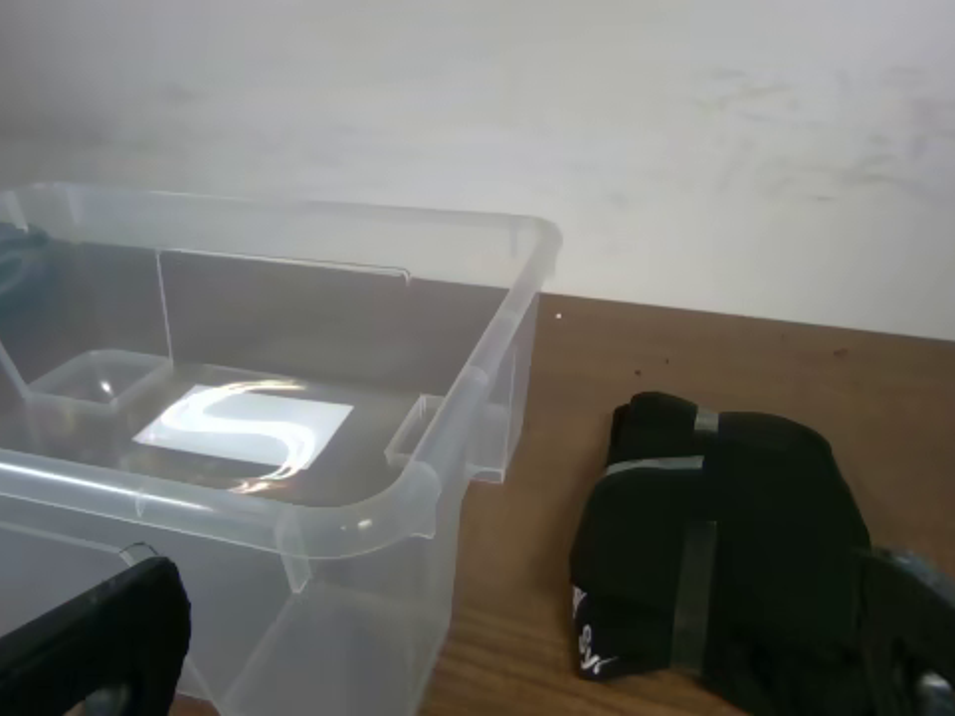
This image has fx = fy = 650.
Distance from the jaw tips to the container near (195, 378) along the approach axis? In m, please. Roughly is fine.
~0.35 m
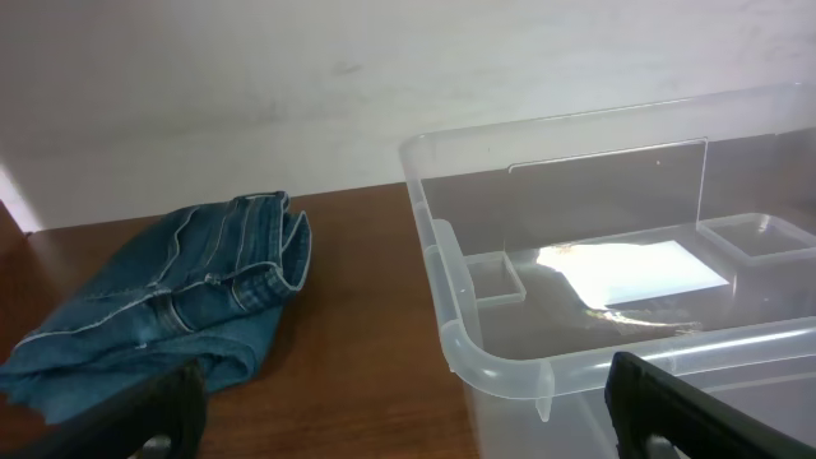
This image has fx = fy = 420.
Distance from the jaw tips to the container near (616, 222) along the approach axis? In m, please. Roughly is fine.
~0.31 m
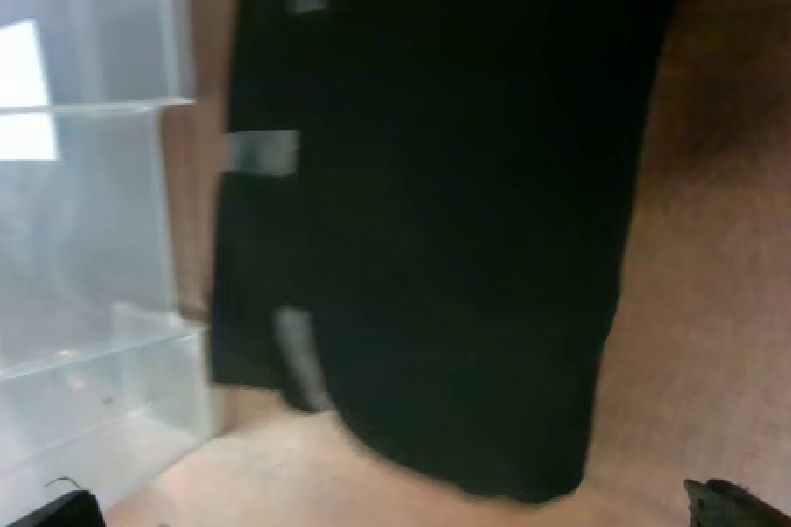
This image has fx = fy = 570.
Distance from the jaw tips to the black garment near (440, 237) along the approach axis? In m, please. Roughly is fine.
~0.07 m
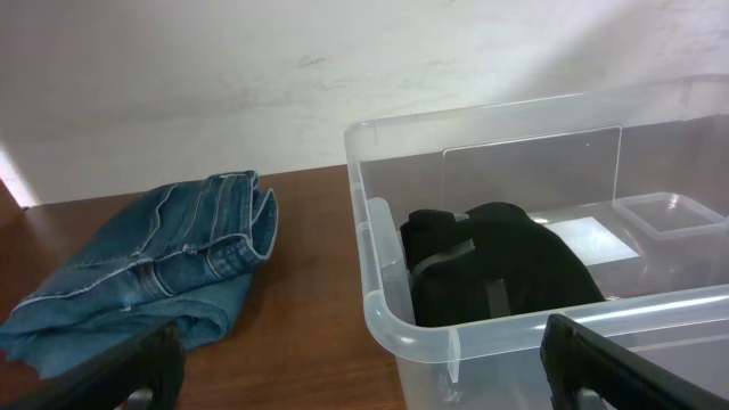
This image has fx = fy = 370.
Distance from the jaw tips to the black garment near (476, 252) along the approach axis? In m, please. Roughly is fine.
~0.17 m
